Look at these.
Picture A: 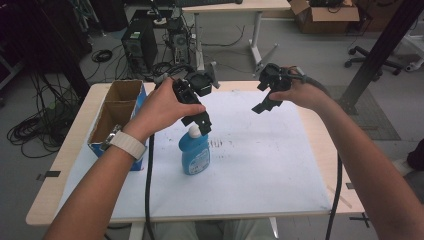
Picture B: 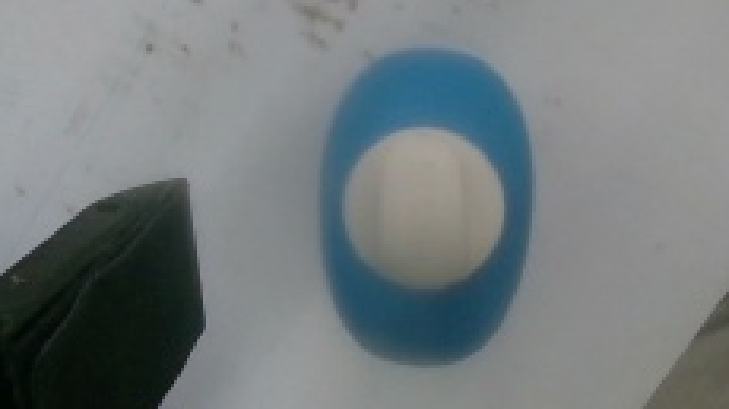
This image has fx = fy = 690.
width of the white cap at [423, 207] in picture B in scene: 3.1 centimeters
